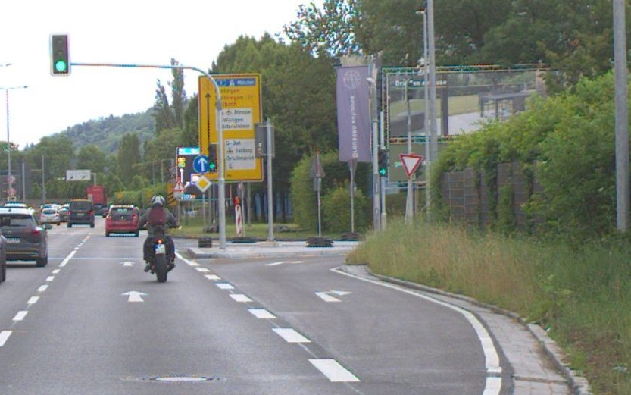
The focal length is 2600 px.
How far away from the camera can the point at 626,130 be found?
38833mm

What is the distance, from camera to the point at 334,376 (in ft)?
77.2

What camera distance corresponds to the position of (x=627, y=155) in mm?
38192

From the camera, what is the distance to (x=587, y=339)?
28538 mm

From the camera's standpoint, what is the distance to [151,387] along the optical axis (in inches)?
865

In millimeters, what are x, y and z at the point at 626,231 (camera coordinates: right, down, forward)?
(4633, 510, 38963)

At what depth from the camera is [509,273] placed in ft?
138

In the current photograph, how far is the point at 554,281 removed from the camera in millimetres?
37609

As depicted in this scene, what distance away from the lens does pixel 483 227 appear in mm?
54695

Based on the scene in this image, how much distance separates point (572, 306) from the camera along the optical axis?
1316 inches
